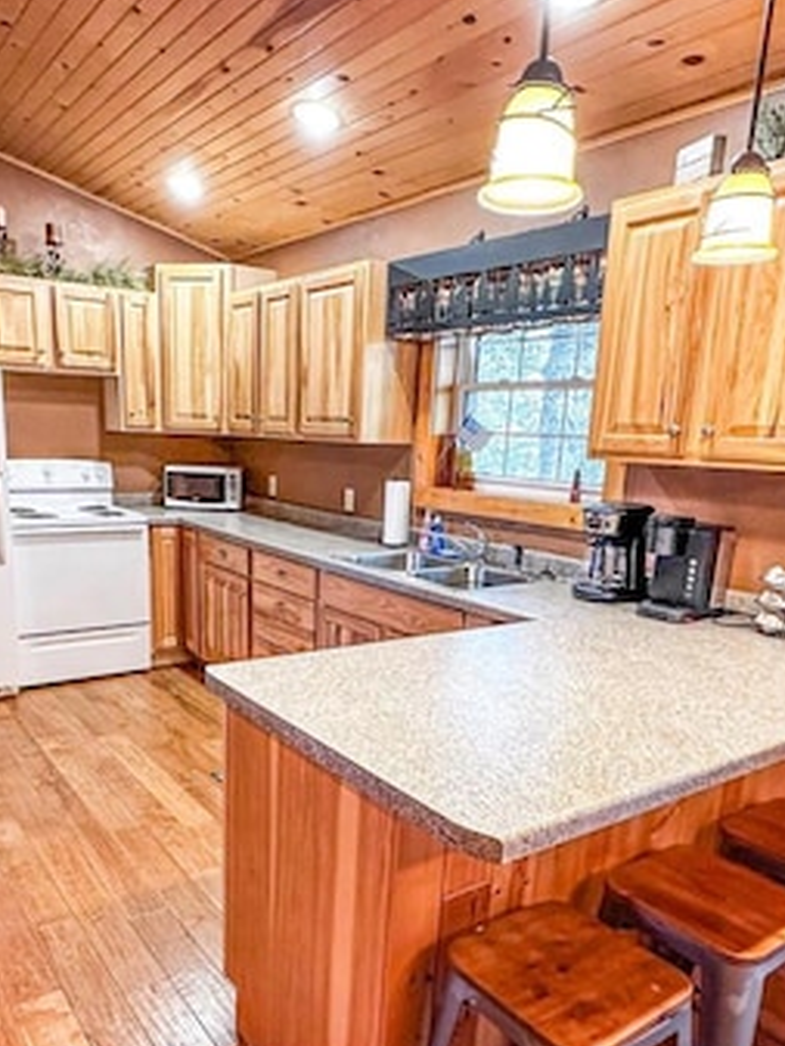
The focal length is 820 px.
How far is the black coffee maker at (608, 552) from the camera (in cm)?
275.6
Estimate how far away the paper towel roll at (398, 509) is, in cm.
395.3
